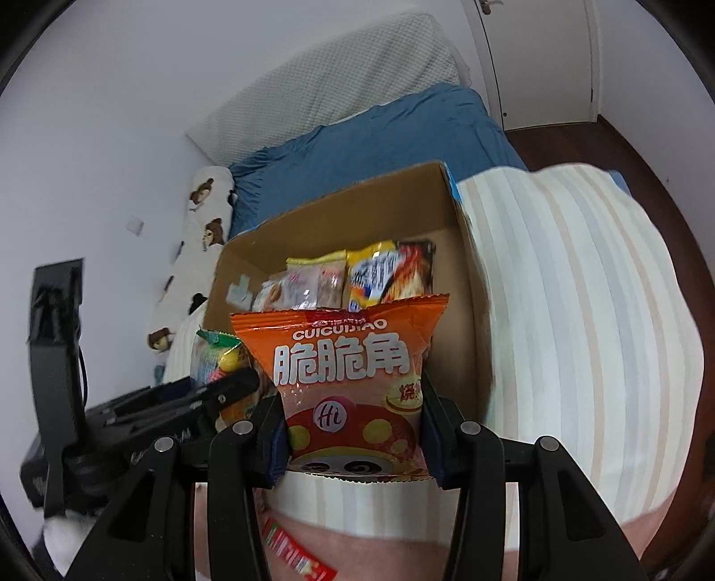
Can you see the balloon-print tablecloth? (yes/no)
No
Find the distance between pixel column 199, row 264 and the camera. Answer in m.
1.186
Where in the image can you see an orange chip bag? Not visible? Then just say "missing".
column 346, row 371
